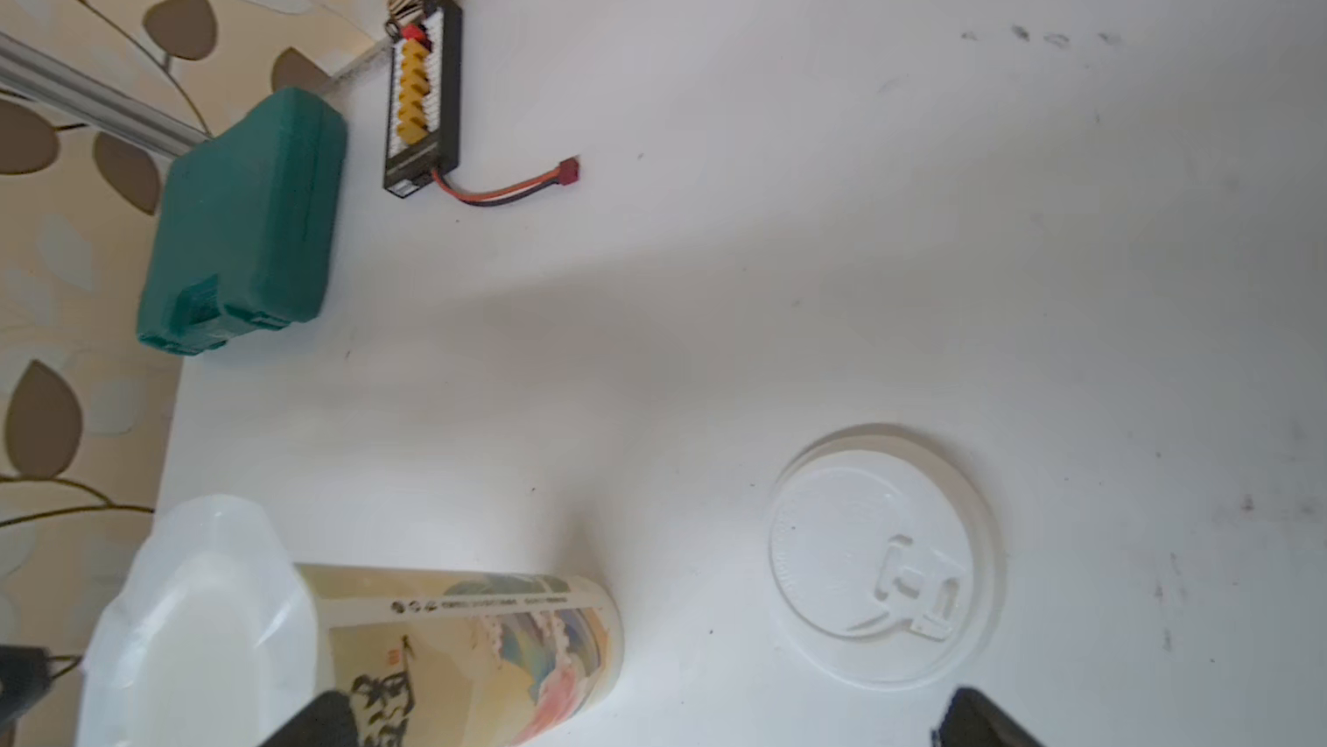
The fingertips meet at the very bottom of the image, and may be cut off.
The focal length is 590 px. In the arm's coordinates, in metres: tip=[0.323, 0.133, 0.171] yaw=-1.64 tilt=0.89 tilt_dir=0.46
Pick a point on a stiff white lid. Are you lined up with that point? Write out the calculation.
Stiff white lid: pixel (884, 570)
Where the gripper would land, going straight down: (857, 639)
Gap right in the image ≈ 0.012 m
Gap up in the image ≈ 0.024 m
Image right, in the arm's axes = (cos(yaw), sin(yaw)) = (cos(-1.64), sin(-1.64)) = (-0.069, -0.998)
Image up, in the arm's axes = (-sin(yaw), cos(yaw)) = (0.998, -0.069)
Move = gap right × image right + gap up × image up = 0.012 × (-0.069, -0.998) + 0.024 × (0.998, -0.069) = (0.023, -0.014) m
Target = tip + move = (0.323, 0.133) + (0.023, -0.014) = (0.346, 0.119) m
Distance to move = √(0.023² + (-0.014)²) = 0.027 m
Lined up (within 0.02 m)? 0.027 ≥ 0.02, so no
